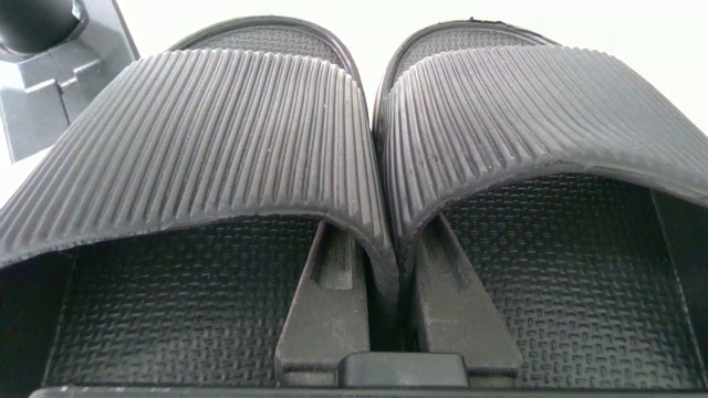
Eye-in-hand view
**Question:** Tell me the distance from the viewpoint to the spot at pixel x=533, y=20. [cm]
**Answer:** 37.3 cm.

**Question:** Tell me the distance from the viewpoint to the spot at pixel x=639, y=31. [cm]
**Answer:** 35.7 cm.

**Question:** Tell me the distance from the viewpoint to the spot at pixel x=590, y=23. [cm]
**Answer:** 36.6 cm.

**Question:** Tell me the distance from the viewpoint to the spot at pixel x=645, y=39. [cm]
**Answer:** 35.3 cm.

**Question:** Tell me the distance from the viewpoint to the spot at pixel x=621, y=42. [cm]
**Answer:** 35.5 cm.

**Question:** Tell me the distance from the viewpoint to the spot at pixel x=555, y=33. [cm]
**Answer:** 36.5 cm.

